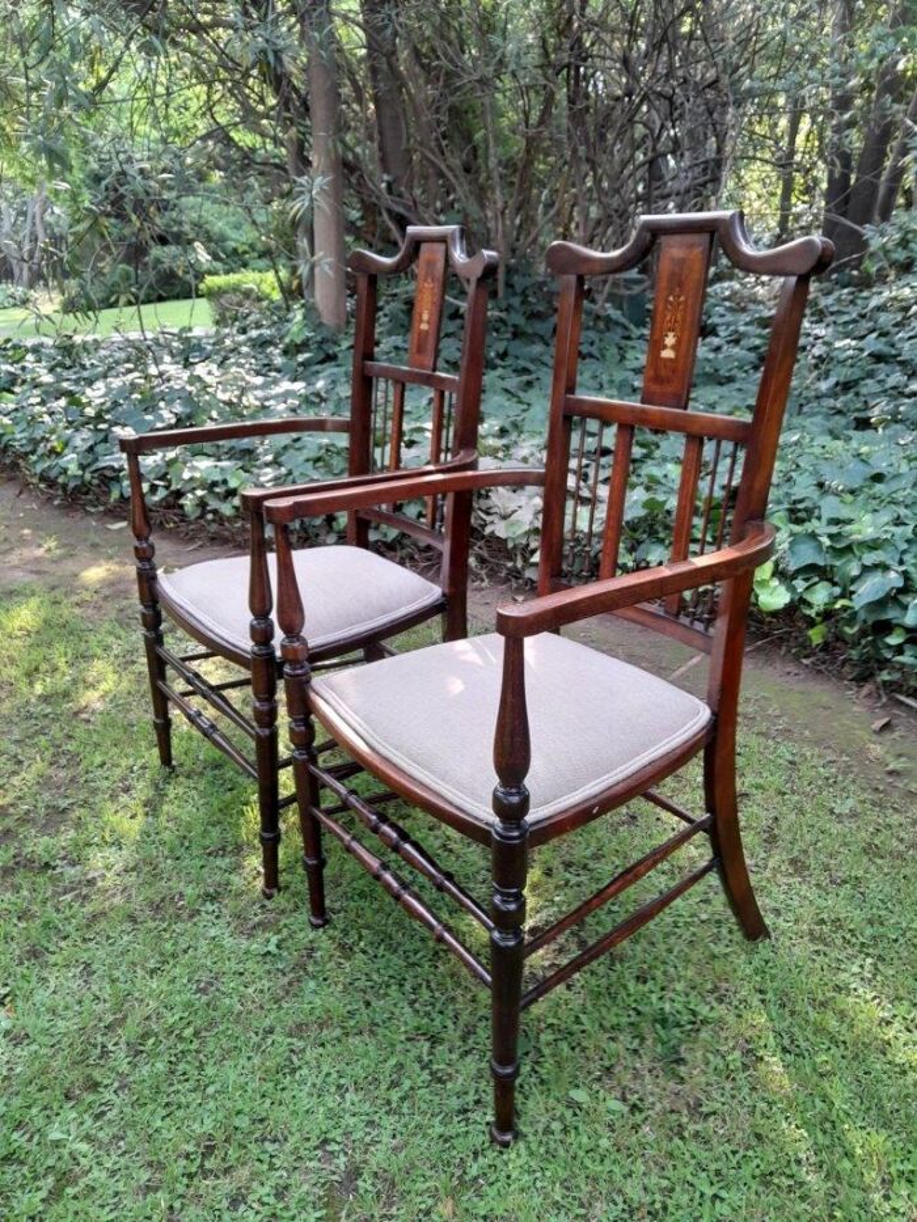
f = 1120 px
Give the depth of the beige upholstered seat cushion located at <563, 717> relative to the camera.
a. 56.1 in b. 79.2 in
a

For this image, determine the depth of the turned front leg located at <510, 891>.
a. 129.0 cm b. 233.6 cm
a

